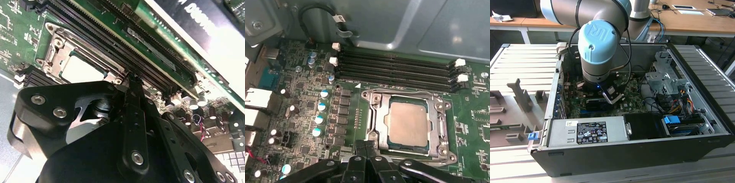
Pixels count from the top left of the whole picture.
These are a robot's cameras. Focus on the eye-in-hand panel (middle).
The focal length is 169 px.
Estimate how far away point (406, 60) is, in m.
0.208
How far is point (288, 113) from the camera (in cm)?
17.5
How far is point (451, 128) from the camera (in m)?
0.180
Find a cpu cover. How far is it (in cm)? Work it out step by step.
Pixel: (380, 120)
Opposite edges: (367, 123), (446, 128)
Span in pixels = √((446 − 367)² + (128 − 123)²) = 79 px
Real span ≈ 8.3 cm
Depth = focal length × real span / span in pixels = 169 × 8.3 / 79 = 17.8 cm
